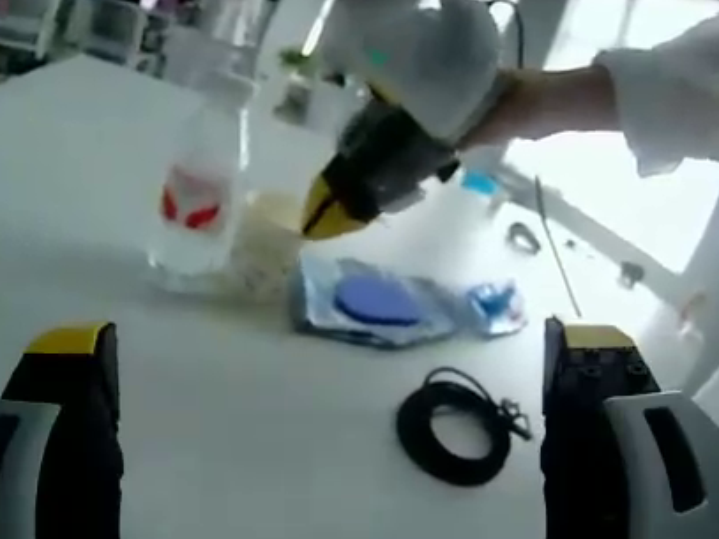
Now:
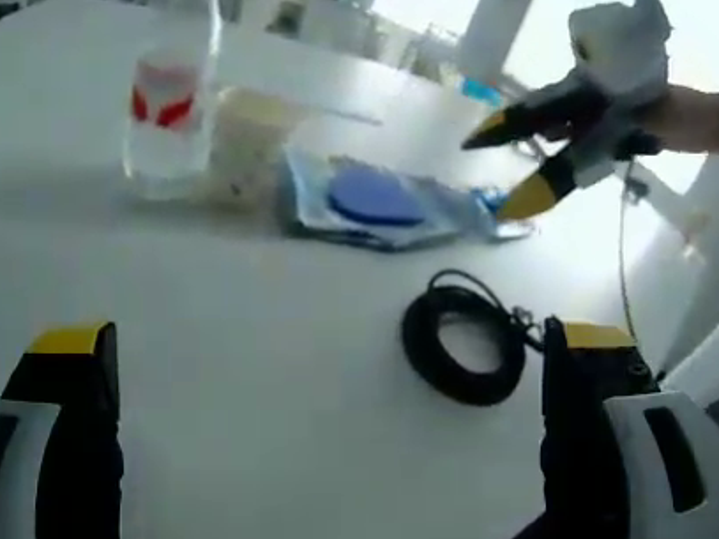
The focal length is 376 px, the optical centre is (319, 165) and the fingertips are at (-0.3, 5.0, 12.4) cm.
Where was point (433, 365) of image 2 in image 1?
[426, 451]
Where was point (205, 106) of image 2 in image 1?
[229, 213]
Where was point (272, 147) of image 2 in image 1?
[288, 252]
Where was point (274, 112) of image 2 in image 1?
[289, 215]
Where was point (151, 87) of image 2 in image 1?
[182, 192]
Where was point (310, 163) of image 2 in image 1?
[320, 266]
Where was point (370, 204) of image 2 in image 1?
[373, 305]
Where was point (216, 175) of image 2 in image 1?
[233, 274]
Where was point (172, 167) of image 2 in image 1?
[194, 264]
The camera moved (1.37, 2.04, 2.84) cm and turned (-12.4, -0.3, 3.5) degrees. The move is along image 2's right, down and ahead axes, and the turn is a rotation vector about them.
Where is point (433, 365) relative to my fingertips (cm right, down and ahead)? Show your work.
Match in image 1: (426, 451)
Lens distortion: too large to triangulate
Depth by eye ≈ 20.8 cm
Right of the camera ≈ 7.3 cm
Down from the camera ≈ 12.8 cm
From the fingertips = (right, down, depth) - fingertips = (7.3, 12.8, 20.8) - (-0.3, 5.0, 12.4) = (7.6, 7.8, 8.4) cm
Between the fingers? no
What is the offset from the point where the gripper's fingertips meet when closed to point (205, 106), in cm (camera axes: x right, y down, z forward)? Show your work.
Match in image 1: (229, 213)
Lens distortion: too large to triangulate
Depth by eye ≈ 24.9 cm
Right of the camera ≈ -7.9 cm
Down from the camera ≈ -4.1 cm
From the fingertips = (right, down, depth) - fingertips = (-7.9, -4.1, 24.9) - (-0.3, 5.0, 12.4) = (-7.6, -9.1, 12.5) cm
Between the fingers? no
